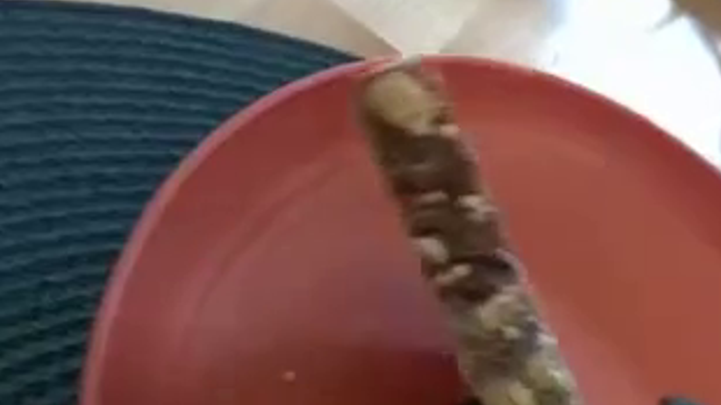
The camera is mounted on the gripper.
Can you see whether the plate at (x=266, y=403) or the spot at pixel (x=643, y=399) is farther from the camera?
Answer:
the spot at pixel (x=643, y=399)
